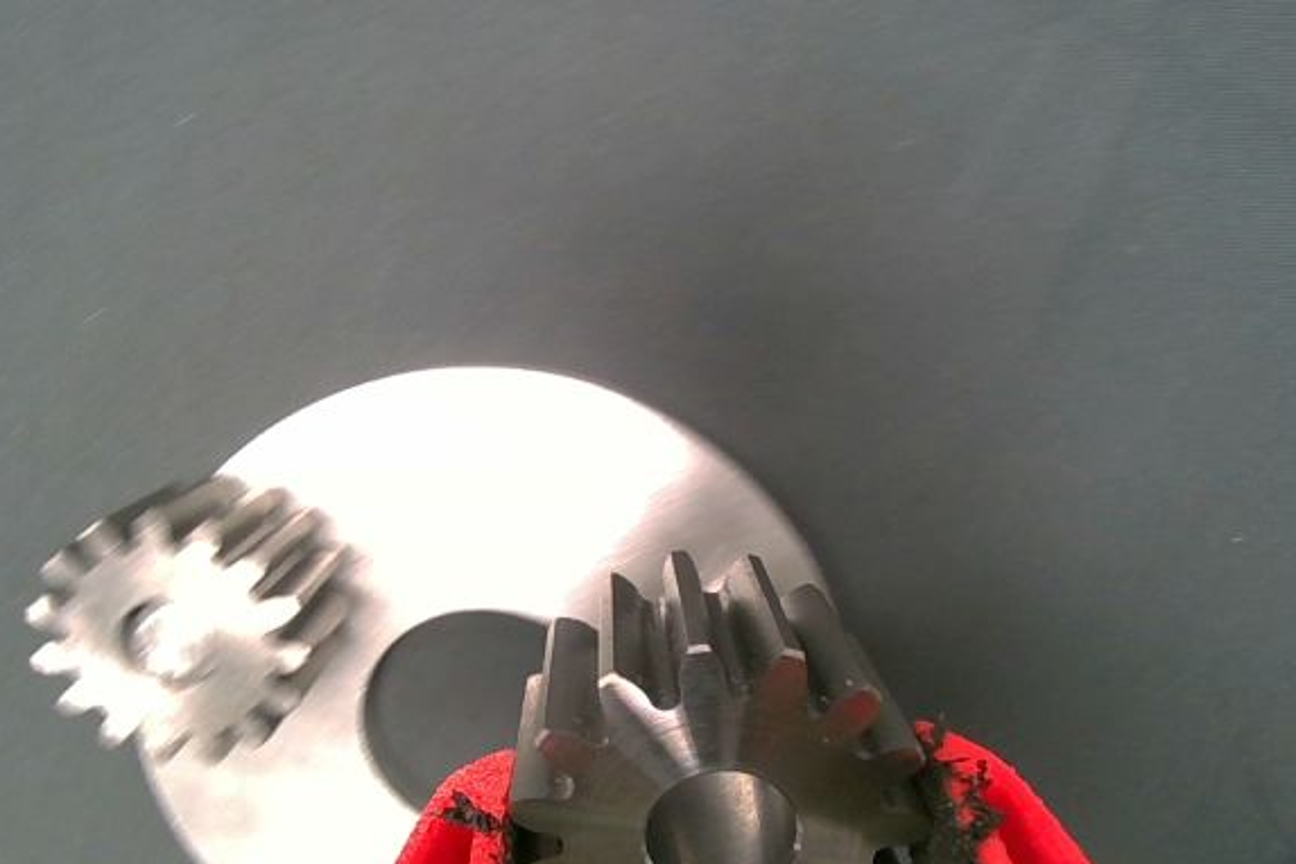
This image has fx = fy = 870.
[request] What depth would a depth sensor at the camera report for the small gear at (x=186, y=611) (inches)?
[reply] 5.1
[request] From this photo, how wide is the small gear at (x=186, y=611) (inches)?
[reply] 1.6
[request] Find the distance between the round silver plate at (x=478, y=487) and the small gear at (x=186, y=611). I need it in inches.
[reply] 2.0
